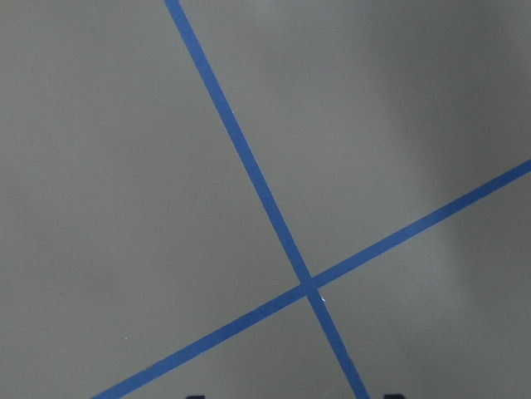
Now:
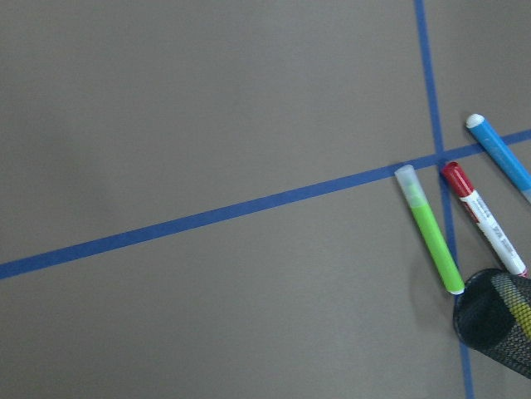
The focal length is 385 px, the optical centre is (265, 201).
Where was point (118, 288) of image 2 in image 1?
[436, 260]
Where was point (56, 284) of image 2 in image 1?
[391, 265]
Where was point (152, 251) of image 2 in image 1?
[454, 224]
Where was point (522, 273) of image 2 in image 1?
out of view
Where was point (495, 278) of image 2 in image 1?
out of view
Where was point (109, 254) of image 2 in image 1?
[424, 233]
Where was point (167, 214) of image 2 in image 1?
[458, 190]
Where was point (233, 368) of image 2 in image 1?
out of view
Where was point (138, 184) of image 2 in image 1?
[432, 170]
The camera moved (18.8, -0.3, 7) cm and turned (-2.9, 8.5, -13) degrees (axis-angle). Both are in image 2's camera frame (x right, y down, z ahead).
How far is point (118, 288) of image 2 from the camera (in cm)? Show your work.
Match in image 1: (436, 260)
Lens distortion: small
Without the rotation = (436, 260) rotated by (2.9, -8.5, 13) degrees = (357, 266)
Parallax in x = 357 - 118 = 239 px
Pixels from centre = 357 - 265 = 92 px
Depth = (focal length · move right - pixels from centre · move ahead) / parallax = (385 · 18.8 - 92 · 7) / 239 = (7238 - 644) / 239 = 6594 / 239 = 27.6 cm
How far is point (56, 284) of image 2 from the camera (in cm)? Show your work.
Match in image 1: (391, 265)
Lens distortion: small
Without the rotation = (391, 265) rotated by (2.9, -8.5, 13) degrees = (315, 263)
Parallax in x = 315 - 56 = 259 px
Pixels from centre = 315 - 265 = 50 px
Depth = (focal length · move right - pixels from centre · move ahead) / parallax = (385 · 18.8 - 50 · 7) / 259 = (7238 - 350) / 259 = 6888 / 259 = 26.6 cm
